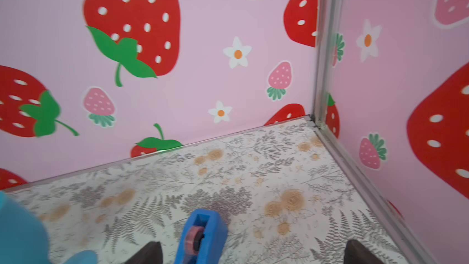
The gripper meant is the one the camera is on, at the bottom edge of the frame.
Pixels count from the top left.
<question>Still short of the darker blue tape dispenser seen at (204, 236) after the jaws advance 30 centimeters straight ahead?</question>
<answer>Nope.</answer>
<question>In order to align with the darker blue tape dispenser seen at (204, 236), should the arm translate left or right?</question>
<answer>Left.</answer>
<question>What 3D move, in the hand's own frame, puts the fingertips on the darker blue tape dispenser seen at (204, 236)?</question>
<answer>Left 7.5 centimeters, down 15.3 centimeters, forward 13.5 centimeters.</answer>
